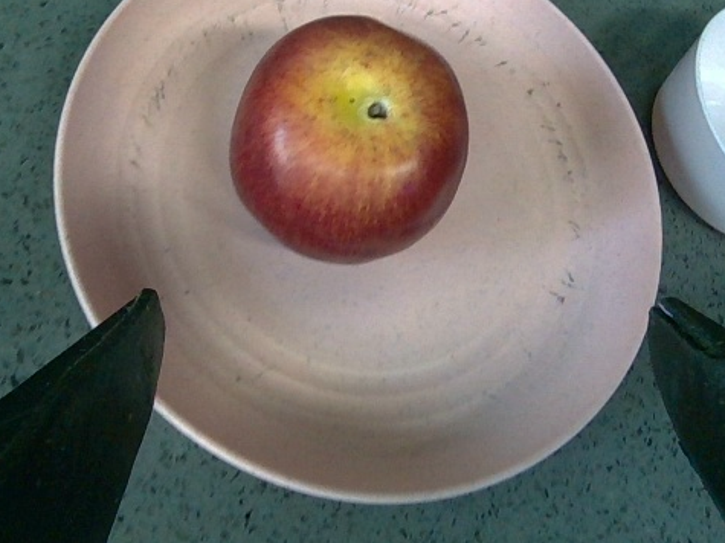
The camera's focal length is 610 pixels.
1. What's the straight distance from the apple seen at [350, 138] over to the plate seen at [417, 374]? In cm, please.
Best guess: 9.5 cm.
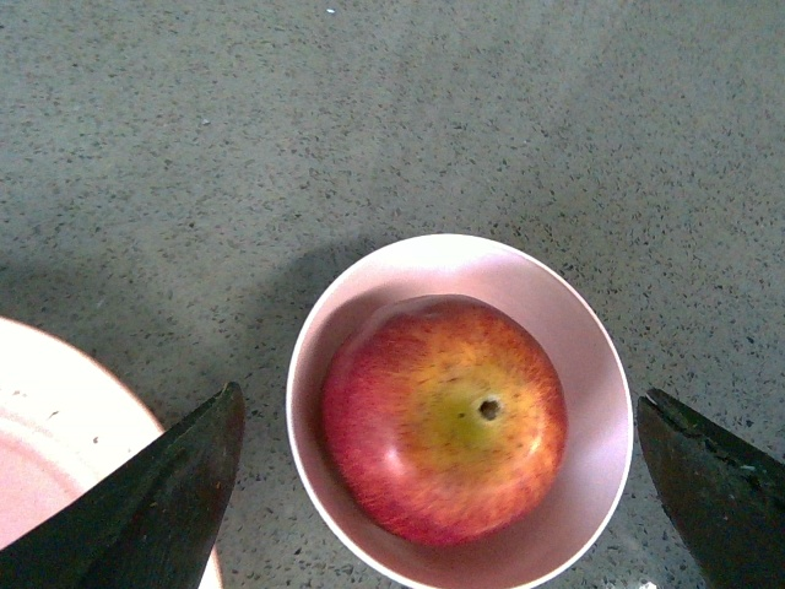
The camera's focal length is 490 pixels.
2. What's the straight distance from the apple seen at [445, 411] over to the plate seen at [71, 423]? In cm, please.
Best guess: 13.4 cm.
